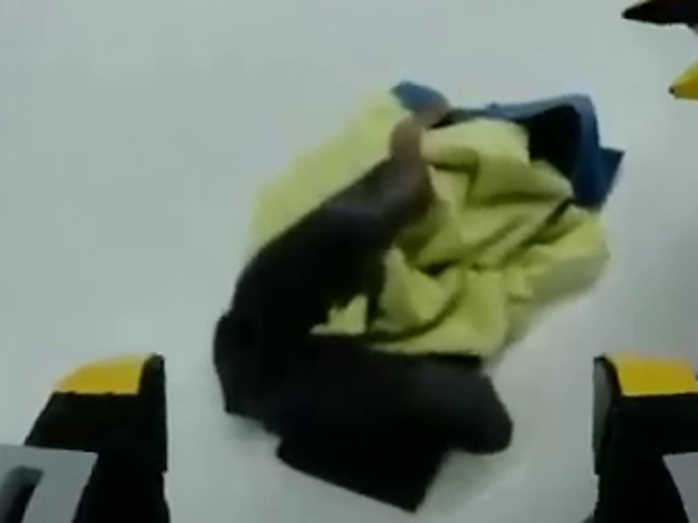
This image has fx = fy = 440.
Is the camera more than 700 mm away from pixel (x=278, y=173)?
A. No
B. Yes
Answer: A
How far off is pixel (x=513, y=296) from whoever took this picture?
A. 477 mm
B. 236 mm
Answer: B
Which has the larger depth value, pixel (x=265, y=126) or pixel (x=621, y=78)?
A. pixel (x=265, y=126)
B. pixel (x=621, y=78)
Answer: B
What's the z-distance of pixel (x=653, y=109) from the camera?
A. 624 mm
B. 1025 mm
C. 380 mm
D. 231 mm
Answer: C
